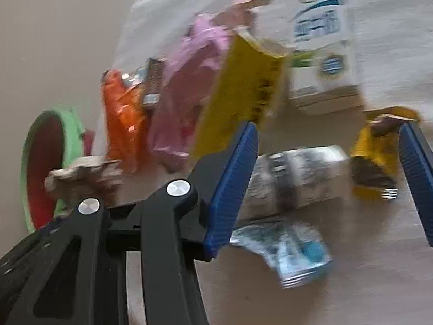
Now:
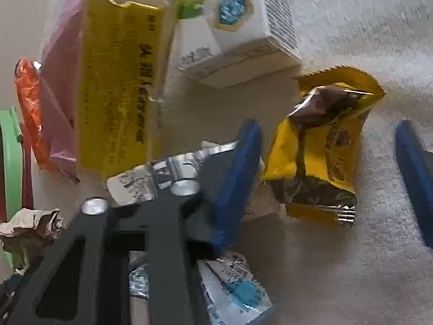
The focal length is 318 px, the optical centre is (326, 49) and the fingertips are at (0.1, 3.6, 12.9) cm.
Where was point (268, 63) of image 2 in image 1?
[348, 102]
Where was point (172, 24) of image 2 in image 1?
[287, 69]
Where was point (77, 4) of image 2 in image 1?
[202, 41]
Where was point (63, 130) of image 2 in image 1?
[170, 131]
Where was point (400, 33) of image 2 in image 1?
[430, 91]
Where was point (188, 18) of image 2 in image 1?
[299, 67]
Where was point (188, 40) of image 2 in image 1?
[299, 80]
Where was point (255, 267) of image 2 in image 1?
[324, 232]
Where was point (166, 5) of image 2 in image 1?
[285, 57]
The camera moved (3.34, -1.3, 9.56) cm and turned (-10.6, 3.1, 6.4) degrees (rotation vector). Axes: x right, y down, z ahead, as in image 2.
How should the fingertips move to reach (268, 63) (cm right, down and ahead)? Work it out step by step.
Match in image 1: (348, 102)
Lens distortion: small
Corrected for the turn = (348, 102) rotated by (10.6, -3.1, -6.4) degrees = (333, 41)
Parallax in x = 333 − 268 = 65 px
Pixels from centre = 333 − 326 = 7 px
Depth = (focal length × move right − pixels from centre × move ahead) ÷ parallax = (318 × 3.34 − 7 × 9.56) ÷ 65 = (1062.12 − 66.92) ÷ 65 = 995.2 ÷ 65 = 15.3 cm
Right of the camera = (x − centre x) × depth ÷ focal length = (268 − 326) × 15.3 ÷ 318 = -2.8 cm
Down from the camera = (y − centre y) × depth ÷ focal length = (63 − 49) × 15.3 ÷ 318 = 0.7 cm
Offset = (right, down, depth) − fingertips = (-2.8, 0.7, 15.3) − (0.1, 3.6, 12.9) = (-2.9, -2.9, 2.4) cm
Between the fingers? no
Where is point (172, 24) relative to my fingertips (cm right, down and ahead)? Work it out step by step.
Match in image 1: (287, 69)
Lens distortion: too large to triangulate
Estimated depth ≈ 14.4 cm
Right of the camera ≈ -7.6 cm
Down from the camera ≈ -1.2 cm
Offset = (right, down, depth) − fingertips = (-7.6, -1.2, 14.4) − (0.1, 3.6, 12.9) = (-7.7, -4.8, 1.5) cm
Between the fingers? no
